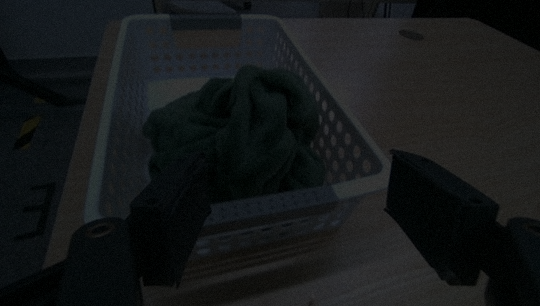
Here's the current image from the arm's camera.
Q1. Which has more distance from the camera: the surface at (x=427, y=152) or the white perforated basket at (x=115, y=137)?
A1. surface at (x=427, y=152)

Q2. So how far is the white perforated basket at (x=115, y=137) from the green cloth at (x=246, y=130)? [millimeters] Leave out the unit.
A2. 86

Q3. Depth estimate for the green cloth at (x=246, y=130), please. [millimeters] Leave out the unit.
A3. 178

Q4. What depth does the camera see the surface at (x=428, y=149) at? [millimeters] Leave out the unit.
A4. 305

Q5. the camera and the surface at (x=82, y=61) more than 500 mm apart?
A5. yes

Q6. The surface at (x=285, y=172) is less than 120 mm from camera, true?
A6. no

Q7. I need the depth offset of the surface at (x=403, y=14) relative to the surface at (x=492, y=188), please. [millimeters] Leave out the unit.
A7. 1407

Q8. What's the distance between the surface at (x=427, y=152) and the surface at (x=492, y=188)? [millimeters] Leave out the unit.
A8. 67

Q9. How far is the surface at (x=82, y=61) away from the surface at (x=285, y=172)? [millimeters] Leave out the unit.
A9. 1536

